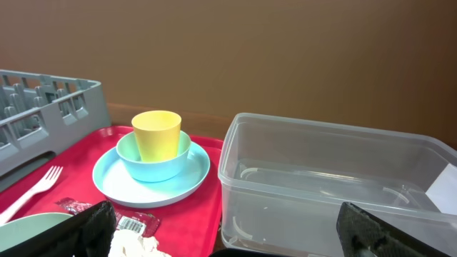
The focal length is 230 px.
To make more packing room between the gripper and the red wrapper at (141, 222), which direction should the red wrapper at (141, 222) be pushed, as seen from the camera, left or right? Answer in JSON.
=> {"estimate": "left"}
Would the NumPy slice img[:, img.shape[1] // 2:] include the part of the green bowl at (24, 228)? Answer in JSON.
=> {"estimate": "no"}
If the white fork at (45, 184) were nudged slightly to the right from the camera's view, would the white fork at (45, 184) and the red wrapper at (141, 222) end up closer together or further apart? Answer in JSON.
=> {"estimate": "closer together"}
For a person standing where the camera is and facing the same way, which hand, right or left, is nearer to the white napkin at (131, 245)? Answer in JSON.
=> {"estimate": "left"}
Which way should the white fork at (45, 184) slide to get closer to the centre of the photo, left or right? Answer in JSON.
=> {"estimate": "right"}
